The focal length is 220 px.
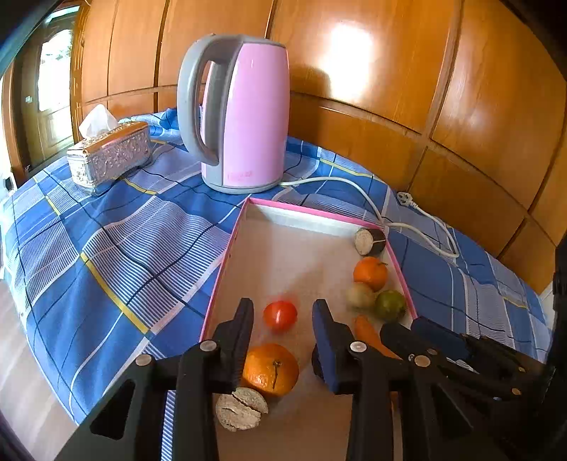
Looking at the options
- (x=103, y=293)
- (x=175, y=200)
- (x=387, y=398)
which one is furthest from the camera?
(x=175, y=200)

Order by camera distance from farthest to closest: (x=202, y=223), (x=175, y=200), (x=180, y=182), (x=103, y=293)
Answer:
(x=180, y=182) → (x=175, y=200) → (x=202, y=223) → (x=103, y=293)

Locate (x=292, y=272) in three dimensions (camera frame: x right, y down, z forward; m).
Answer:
(0.011, 0.027, 0.224)

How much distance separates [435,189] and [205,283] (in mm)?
491

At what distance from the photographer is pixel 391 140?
14.82 inches

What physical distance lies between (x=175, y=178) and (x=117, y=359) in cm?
30.6

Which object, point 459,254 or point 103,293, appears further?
point 459,254

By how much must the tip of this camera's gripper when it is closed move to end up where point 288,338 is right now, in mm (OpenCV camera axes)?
(7, 42, 40)

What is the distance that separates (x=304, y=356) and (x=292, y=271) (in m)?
0.09

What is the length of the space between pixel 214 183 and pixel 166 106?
46.6 cm

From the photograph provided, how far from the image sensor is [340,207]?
0.32m

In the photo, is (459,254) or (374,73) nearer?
(374,73)

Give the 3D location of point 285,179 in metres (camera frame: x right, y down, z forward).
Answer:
(0.008, -0.118, 0.376)

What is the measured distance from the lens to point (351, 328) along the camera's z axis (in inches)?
7.36

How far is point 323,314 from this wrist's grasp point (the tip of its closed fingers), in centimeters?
3.6

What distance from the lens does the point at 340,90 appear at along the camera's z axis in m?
0.35

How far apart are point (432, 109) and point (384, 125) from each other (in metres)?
0.12

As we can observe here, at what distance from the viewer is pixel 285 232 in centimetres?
26.8

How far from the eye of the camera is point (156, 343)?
0.462 feet

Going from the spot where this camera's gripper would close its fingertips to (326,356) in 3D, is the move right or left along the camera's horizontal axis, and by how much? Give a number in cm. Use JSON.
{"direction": "right", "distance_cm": 1.9}

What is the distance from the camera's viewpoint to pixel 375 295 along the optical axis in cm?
20.6

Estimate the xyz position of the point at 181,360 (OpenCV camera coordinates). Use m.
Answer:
(-0.036, 0.042, 0.066)

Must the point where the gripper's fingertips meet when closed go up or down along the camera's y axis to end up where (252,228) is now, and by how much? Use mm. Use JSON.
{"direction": "up", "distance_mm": 57}

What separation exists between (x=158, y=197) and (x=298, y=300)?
25.7 cm

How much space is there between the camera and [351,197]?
0.36 m

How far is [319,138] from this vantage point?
0.43m
